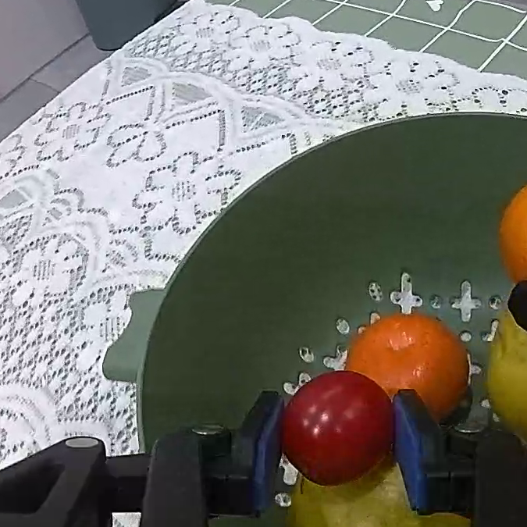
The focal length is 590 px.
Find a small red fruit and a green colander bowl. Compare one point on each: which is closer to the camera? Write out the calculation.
Small red fruit: pixel (338, 426), depth ≈ 13.7 cm
Green colander bowl: pixel (311, 214), depth ≈ 22.4 cm
Compare the depths: 13.7 < 22.4
Closer to the camera: small red fruit
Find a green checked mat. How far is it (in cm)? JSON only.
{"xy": [498, 34], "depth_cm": 39.3}
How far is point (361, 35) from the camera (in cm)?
41.5
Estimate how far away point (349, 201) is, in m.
0.230
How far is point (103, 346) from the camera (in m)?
0.277
